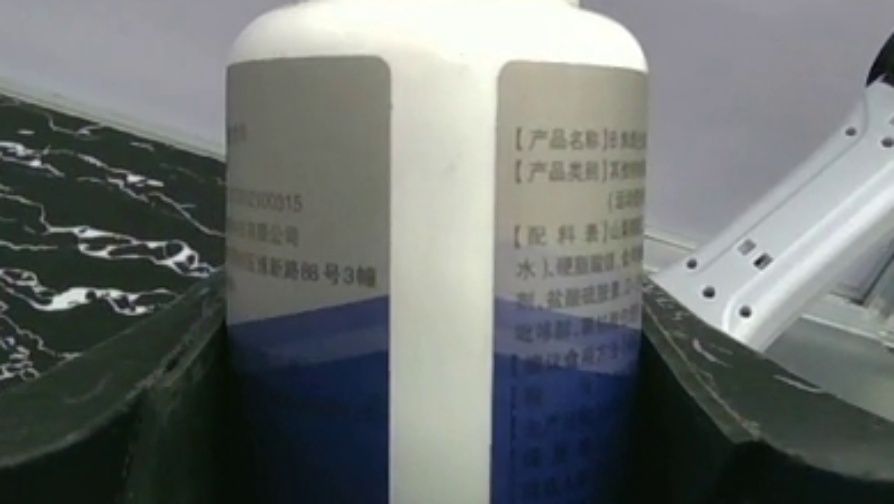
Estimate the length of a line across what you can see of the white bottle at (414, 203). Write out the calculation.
Actual size ≈ 4.7 cm
Edges: (228, 203), (642, 203)
Size in the image = 642 − 228 = 414 px
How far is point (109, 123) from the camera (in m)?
0.71
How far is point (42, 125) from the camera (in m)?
0.69
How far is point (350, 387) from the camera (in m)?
0.09
